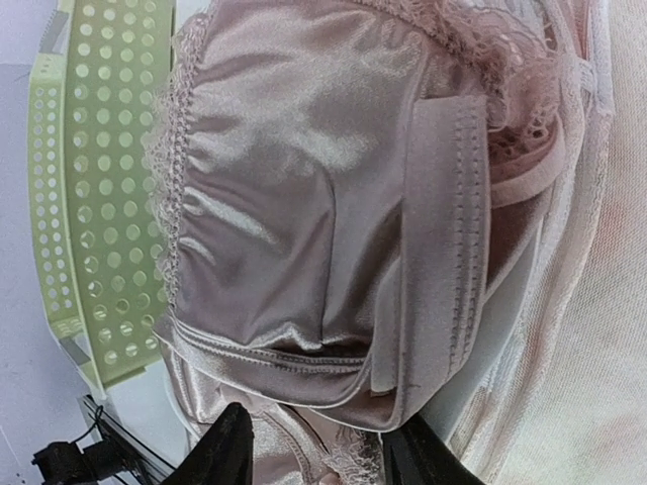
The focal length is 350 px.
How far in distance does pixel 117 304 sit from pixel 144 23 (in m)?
0.191

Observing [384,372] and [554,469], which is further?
[554,469]

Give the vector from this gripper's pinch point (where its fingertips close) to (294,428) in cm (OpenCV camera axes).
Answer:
(-0.7, 0.5, 0.1)

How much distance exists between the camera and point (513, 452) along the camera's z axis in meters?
0.110

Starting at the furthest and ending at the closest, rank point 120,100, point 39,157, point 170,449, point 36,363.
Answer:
point 36,363 → point 170,449 → point 39,157 → point 120,100

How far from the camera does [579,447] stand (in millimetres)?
93

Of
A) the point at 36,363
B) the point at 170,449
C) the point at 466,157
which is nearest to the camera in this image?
the point at 466,157

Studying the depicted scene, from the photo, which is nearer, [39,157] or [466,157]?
[466,157]

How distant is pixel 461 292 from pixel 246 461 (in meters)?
0.077

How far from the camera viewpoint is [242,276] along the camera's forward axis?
0.100 m

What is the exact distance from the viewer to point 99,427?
0.501 m

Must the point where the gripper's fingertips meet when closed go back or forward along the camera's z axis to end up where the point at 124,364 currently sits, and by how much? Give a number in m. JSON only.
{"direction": "forward", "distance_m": 0.094}

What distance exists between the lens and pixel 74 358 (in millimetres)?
223

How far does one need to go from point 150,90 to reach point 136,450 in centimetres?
47.7

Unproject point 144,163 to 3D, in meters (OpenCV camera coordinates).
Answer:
(-0.111, -0.051, 0.200)

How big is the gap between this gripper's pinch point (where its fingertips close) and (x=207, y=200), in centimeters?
7.4

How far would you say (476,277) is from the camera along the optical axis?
64 millimetres

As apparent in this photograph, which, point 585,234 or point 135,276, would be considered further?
point 135,276

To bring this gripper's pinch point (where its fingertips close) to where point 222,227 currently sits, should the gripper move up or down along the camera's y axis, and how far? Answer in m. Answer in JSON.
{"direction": "up", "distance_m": 0.056}

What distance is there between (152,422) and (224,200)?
15.05 inches

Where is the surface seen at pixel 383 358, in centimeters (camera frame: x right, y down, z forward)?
(1.5, 2.5, 7.2)

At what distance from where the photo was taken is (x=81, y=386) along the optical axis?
571mm

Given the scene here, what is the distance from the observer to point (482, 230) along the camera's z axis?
0.205 ft

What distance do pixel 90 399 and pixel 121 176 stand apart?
2.072ft

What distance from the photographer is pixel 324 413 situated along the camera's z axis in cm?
8.2

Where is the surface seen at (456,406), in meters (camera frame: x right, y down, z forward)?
(0.035, 0.041, 0.075)

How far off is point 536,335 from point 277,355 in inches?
3.36
